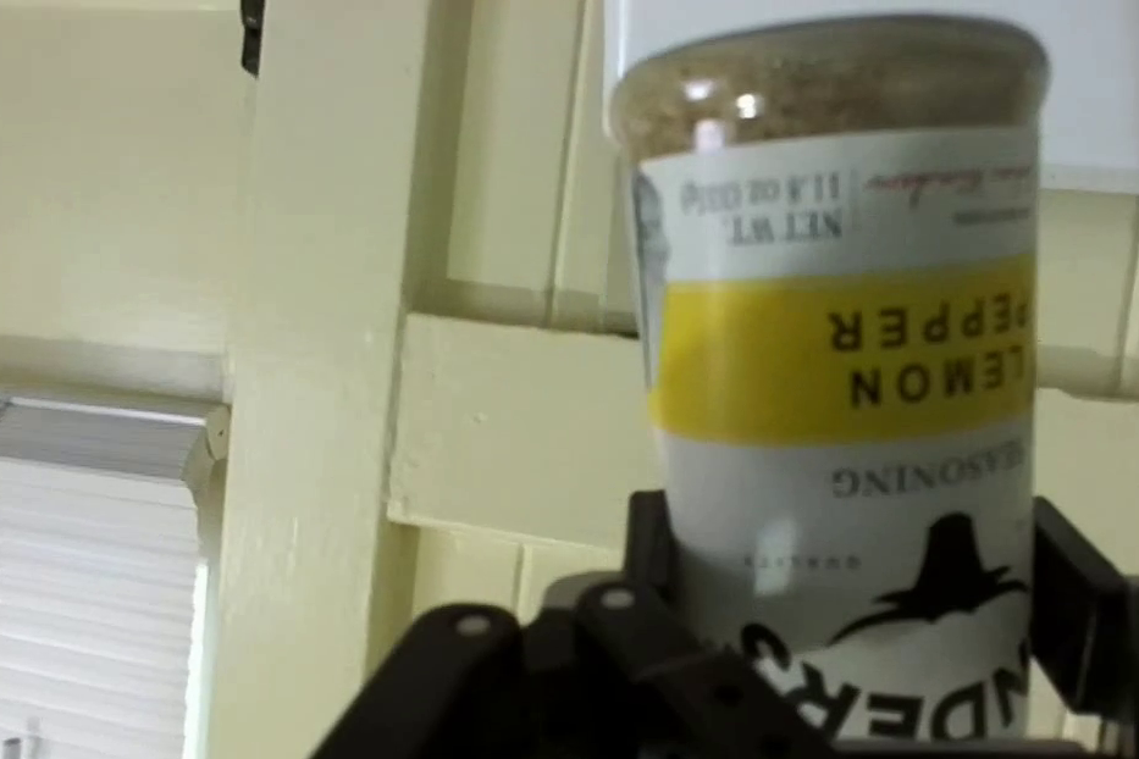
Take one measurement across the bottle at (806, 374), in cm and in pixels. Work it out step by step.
Physical span ≈ 6.0 cm
Opposite edges: (644, 370), (1035, 382)
Span in pixels = √((1035 - 644)² + (382 - 370)²) = 391 px
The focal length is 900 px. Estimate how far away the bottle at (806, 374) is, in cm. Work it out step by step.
Distance = focal length · physical span / span in pixels = 900 · 6.0 / 391 = 13.8 cm
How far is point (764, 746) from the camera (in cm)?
8.6
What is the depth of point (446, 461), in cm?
41.8
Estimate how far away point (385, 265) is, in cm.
41.7
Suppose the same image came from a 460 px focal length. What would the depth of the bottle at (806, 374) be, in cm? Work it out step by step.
Distance = focal length · physical span / span in pixels = 460 · 6.0 / 391 = 7.1 cm
